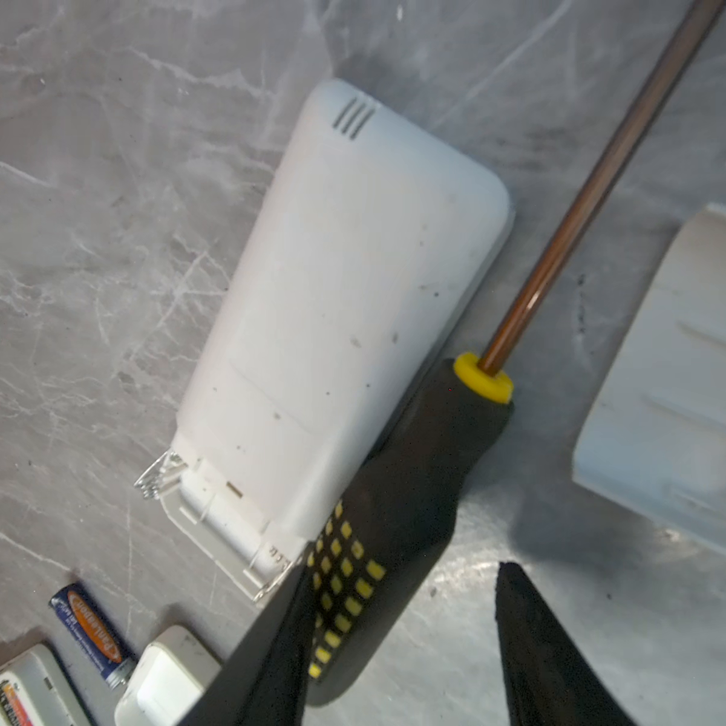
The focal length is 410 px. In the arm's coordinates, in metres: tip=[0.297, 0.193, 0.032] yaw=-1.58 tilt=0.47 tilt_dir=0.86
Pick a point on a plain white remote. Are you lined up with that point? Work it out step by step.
Plain white remote: pixel (342, 302)
Going straight down, the gripper lands at: (402, 584)
Gap right in the picture ≈ -0.017 m
Gap up in the picture ≈ 0.061 m
Picture right, in the arm's axes = (cos(yaw), sin(yaw)) = (cos(-1.58), sin(-1.58)) = (-0.009, -1.000)
Picture up, in the arm's axes = (-sin(yaw), cos(yaw)) = (1.000, -0.009)
Move = gap right × picture right + gap up × picture up = -0.017 × (-0.009, -1.000) + 0.061 × (1.000, -0.009) = (0.061, 0.016) m
New position = tip + move = (0.297, 0.193) + (0.061, 0.016) = (0.358, 0.209) m
Length of the move = √(0.061² + 0.016²) = 0.063 m
Lined up (within 0.02 m)? 0.063 ≥ 0.02, so no
